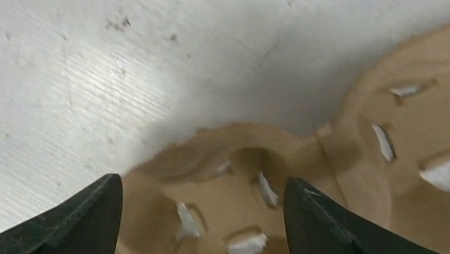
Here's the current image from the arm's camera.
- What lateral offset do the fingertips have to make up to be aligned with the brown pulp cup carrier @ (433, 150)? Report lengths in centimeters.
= 11.4 right
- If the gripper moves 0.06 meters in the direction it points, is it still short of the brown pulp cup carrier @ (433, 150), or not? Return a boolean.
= false
